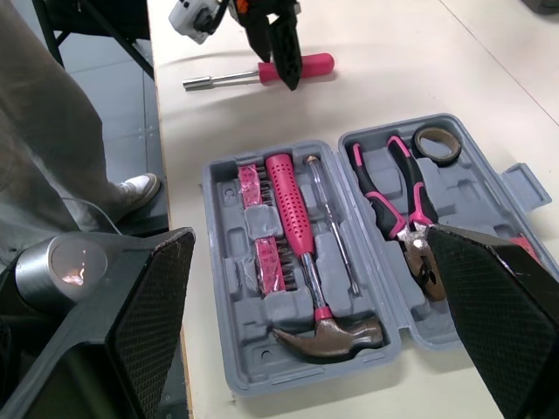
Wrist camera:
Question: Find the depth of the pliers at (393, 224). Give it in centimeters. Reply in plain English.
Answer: About 27.3 cm.

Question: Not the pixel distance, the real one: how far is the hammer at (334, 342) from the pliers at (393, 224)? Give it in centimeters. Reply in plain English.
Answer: Best guess: 10.4 cm.

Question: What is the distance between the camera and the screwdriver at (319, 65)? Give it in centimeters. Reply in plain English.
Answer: 38.3 cm.

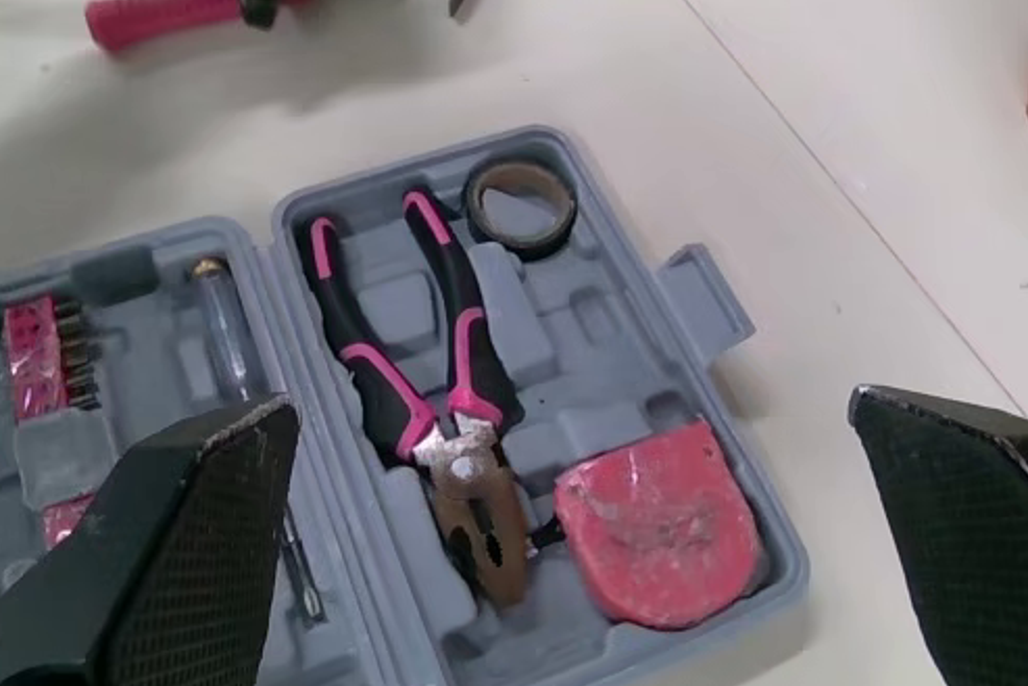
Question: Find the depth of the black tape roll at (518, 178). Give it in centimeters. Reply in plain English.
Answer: About 32.0 cm.

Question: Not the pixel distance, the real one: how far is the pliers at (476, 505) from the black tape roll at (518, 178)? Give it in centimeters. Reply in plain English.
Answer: Best guess: 13.5 cm.

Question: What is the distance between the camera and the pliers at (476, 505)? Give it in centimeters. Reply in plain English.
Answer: 25.4 cm.

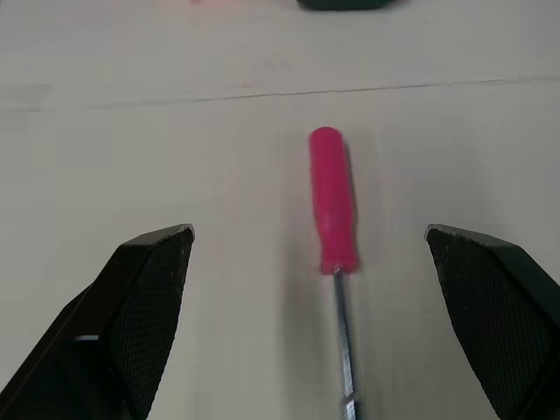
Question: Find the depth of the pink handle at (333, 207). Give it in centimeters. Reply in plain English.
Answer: About 18.9 cm.

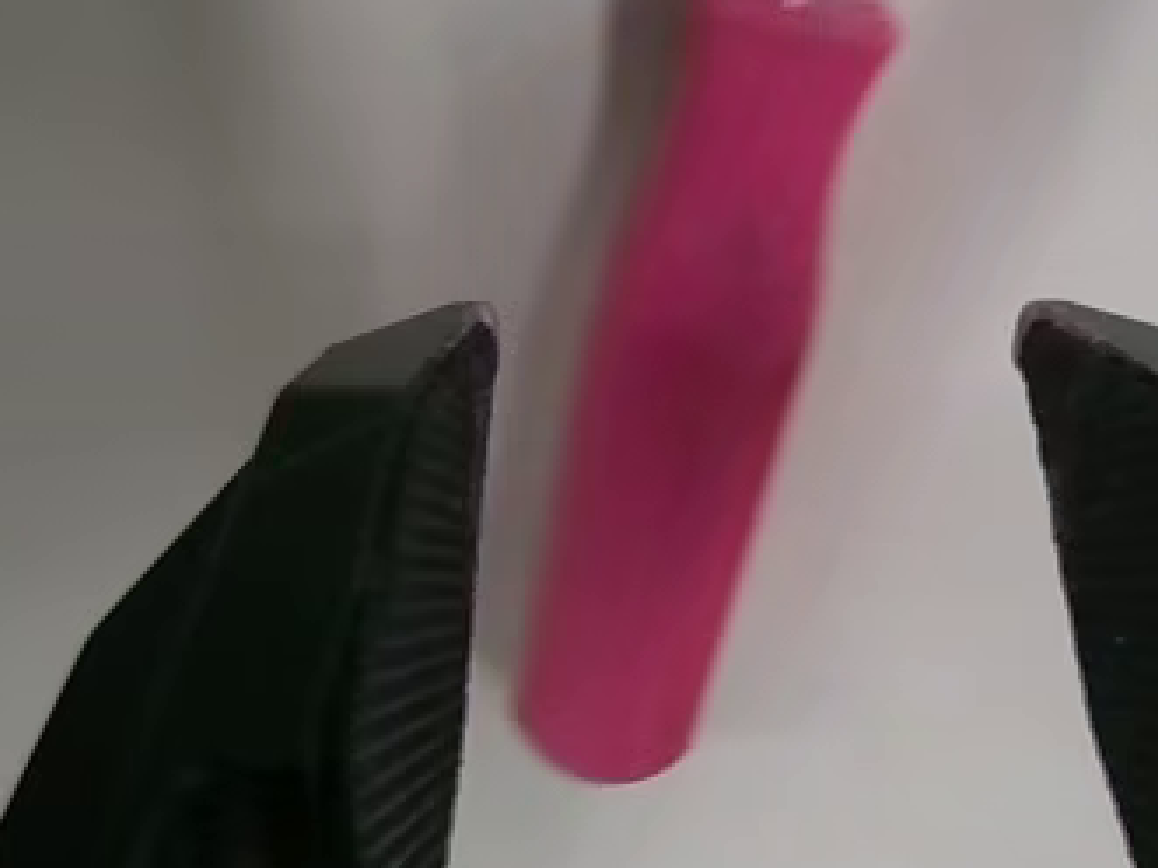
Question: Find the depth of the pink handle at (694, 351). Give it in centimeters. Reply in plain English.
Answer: About 12.2 cm.

